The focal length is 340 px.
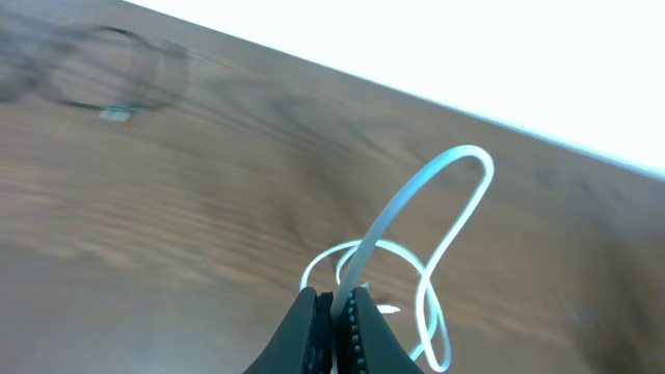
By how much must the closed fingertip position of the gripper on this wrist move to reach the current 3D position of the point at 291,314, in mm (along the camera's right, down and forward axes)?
(-9, -5, -19)

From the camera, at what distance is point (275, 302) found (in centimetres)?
36.8

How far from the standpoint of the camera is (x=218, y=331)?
1.118ft

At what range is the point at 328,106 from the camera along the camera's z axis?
495 millimetres

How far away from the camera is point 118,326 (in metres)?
0.319

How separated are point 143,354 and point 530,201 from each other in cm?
55.6

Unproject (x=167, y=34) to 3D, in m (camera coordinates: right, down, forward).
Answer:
(-0.232, -0.212, 0.464)

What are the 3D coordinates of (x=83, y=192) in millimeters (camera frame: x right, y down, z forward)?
(-268, 5, 356)

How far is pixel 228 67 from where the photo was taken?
47.2 centimetres

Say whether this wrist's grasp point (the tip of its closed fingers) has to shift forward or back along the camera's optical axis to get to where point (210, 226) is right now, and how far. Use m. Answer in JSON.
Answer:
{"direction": "forward", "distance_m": 0.285}

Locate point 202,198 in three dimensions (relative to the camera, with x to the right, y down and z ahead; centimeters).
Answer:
(-15.4, 1.3, 38.9)

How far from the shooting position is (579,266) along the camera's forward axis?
0.512 metres

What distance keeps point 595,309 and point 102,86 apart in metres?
0.736

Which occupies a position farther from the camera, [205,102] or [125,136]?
[205,102]

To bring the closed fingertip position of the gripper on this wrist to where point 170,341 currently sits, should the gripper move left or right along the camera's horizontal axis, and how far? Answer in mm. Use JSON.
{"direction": "left", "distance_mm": 159}

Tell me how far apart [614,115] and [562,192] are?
0.144m

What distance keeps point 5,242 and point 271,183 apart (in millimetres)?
263

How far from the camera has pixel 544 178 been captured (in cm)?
56.7

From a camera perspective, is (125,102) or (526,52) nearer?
(125,102)

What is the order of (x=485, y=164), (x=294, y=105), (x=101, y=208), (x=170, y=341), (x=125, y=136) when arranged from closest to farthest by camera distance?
(x=170, y=341)
(x=101, y=208)
(x=125, y=136)
(x=294, y=105)
(x=485, y=164)

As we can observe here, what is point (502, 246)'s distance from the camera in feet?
1.591

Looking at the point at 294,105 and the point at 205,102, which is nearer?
the point at 205,102

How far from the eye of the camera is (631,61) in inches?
17.84

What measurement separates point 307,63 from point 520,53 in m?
0.302

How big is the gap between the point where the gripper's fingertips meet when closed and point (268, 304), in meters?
0.294

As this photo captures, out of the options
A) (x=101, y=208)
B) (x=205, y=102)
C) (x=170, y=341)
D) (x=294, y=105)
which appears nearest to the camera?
(x=170, y=341)

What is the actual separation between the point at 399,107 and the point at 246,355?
40.3 centimetres
